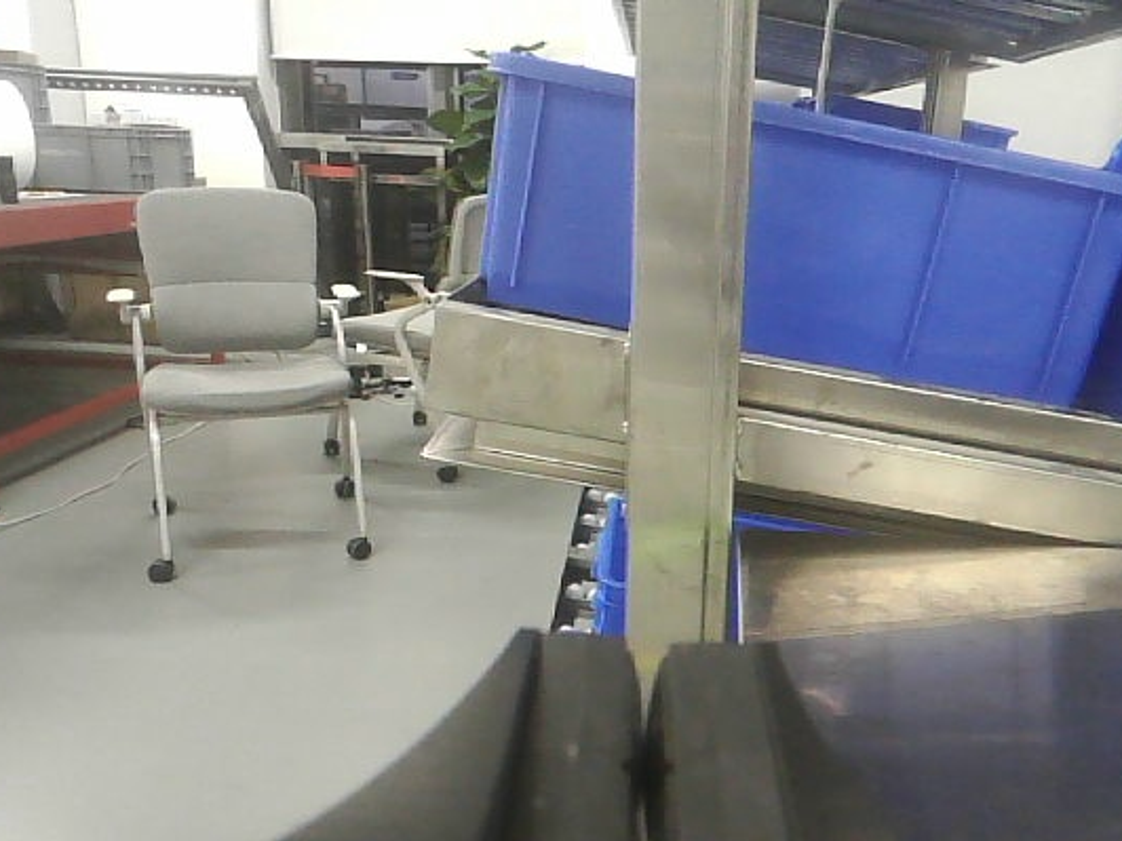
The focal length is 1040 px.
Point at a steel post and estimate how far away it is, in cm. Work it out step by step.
Pixel: (699, 317)
Edges: (629, 345), (739, 349)
Size in pixels = √((739 - 629)² + (349 - 345)²) = 110 px
Real size ≈ 6.2 cm
Depth = focal length × real size / size in pixels = 1040 × 6.2 / 110 = 58.6 cm
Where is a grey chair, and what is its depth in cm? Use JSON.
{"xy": [237, 338], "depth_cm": 277.4}
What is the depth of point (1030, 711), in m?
0.43
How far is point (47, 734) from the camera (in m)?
1.91
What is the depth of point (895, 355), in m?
0.76
